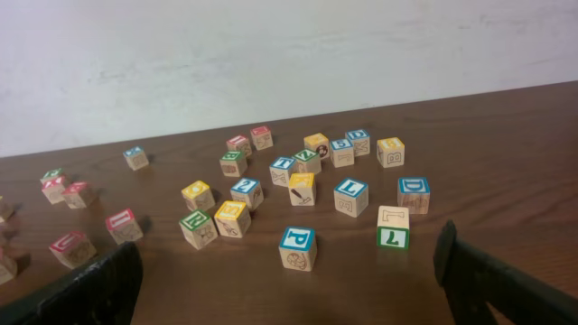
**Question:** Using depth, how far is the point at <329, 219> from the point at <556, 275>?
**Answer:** approx. 20.8 centimetres

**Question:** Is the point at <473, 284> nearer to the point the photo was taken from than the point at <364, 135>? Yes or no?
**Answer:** yes

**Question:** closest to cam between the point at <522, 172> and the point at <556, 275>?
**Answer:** the point at <556, 275>

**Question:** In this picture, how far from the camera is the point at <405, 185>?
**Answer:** approx. 33.2 centimetres

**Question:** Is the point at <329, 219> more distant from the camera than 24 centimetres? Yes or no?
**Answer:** yes

